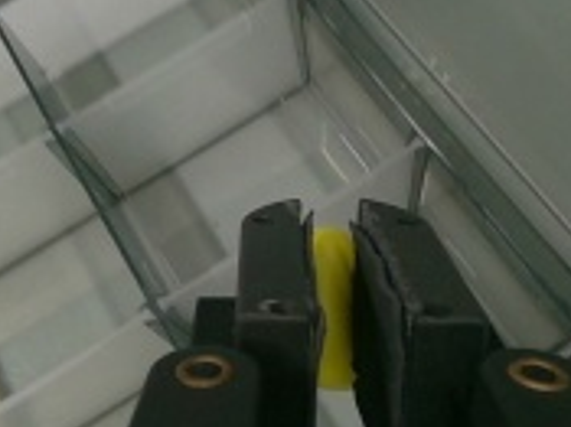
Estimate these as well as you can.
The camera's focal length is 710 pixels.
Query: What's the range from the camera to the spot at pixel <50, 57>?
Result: 20.0 centimeters.
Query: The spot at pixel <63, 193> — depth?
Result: 17.4 centimeters.
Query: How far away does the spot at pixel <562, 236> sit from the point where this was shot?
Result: 17.4 centimeters.
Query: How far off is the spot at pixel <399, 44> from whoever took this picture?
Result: 18.9 centimeters.
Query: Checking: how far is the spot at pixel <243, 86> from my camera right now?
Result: 18.1 centimeters.
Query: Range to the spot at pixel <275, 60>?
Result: 17.9 centimeters.
